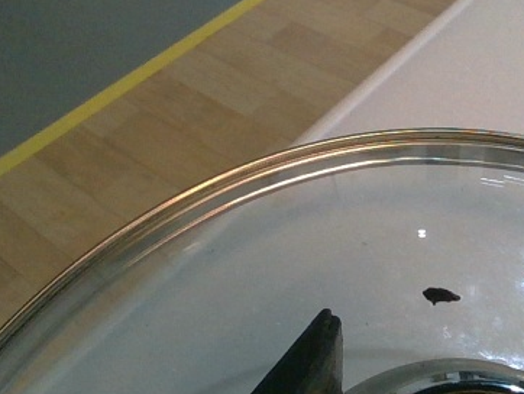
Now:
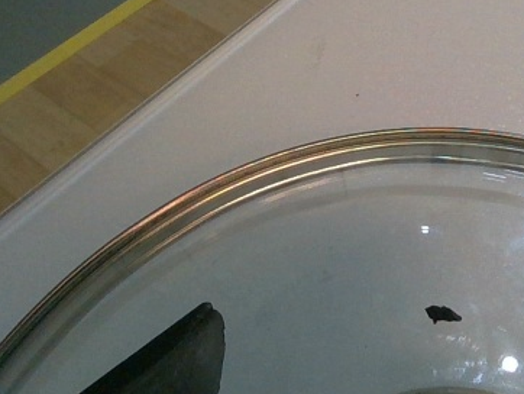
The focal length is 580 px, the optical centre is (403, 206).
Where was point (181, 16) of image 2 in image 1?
[183, 88]
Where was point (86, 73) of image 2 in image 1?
[88, 143]
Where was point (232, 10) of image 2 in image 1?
[232, 82]
